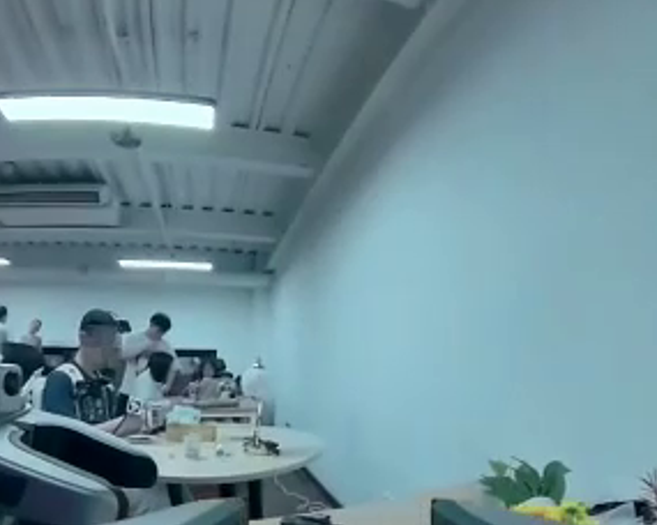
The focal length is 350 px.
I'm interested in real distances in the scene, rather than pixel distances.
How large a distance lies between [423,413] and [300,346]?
2.14m

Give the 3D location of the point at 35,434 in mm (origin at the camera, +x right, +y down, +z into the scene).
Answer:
(-211, 111, 184)

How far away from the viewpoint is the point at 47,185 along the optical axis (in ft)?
10.36

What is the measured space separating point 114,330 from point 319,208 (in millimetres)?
1991

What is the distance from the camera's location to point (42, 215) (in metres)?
3.28

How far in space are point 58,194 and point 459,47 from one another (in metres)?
3.81

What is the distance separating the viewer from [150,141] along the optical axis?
250.8cm

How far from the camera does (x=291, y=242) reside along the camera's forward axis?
407.4 cm

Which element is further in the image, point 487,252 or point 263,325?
point 263,325

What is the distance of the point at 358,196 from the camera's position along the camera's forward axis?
2380mm

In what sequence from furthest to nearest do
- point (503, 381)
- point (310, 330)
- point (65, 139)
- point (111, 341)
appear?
1. point (310, 330)
2. point (65, 139)
3. point (111, 341)
4. point (503, 381)

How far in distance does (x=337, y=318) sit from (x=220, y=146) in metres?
1.64

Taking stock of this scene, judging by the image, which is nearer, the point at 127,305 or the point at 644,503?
the point at 644,503

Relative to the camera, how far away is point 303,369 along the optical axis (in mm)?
3324

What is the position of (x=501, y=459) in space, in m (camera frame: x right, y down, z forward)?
(0.599, 0.657, 0.982)

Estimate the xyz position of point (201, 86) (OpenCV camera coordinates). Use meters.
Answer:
(-0.908, -1.299, 2.401)

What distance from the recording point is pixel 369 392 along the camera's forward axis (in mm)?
1972

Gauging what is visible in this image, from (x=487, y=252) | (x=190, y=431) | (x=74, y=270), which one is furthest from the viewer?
(x=74, y=270)

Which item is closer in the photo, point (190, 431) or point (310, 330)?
point (190, 431)

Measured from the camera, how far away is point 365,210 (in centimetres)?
225.3

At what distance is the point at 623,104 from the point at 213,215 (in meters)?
4.32

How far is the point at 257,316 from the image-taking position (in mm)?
4939

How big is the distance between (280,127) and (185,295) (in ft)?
9.66
